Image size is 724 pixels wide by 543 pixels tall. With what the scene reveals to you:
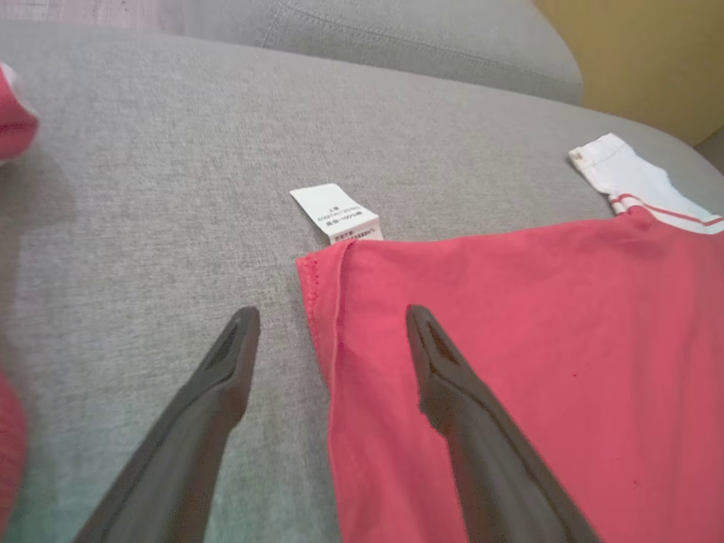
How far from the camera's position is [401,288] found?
0.501ft

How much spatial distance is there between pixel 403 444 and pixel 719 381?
0.189 m

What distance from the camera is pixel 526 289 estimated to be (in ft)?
0.604

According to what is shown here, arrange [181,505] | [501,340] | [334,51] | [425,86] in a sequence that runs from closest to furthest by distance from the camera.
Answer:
[181,505]
[501,340]
[425,86]
[334,51]

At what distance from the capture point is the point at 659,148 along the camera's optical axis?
0.451 metres

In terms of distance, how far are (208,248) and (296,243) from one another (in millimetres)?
35

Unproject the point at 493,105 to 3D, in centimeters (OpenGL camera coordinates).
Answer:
(10.5, 13.3, -31.0)

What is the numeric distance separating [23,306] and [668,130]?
94.5 cm

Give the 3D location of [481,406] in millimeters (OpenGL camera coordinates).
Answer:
(24, -27, -74)

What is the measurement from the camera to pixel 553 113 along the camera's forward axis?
1.177 ft

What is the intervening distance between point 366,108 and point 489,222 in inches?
4.04

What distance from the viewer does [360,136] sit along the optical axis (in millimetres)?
214

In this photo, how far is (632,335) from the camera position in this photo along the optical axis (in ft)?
0.632

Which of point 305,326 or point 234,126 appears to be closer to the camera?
point 305,326

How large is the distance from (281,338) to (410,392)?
1.93 inches

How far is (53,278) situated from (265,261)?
0.232 ft

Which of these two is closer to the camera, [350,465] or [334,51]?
[350,465]

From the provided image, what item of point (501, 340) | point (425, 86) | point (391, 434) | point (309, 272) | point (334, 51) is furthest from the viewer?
point (334, 51)

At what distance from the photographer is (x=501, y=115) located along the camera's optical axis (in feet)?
1.003

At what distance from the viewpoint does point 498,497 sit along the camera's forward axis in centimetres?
5.9

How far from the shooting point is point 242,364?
0.084 metres

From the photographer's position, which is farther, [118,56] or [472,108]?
[472,108]

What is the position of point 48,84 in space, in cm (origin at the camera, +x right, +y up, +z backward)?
(-14.0, 8.5, -15.3)
